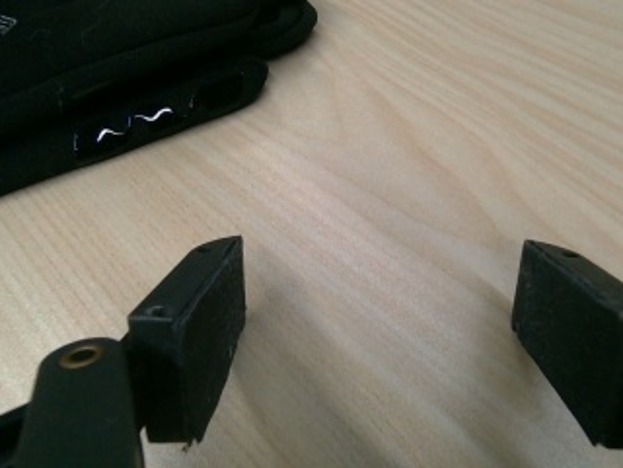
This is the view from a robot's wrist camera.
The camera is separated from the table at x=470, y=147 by 13 cm.
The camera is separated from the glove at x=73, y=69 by 13 cm.
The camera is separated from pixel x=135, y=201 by 13 cm.
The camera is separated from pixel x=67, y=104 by 13 cm.
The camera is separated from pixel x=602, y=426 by 6 cm.
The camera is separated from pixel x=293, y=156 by 13 cm.
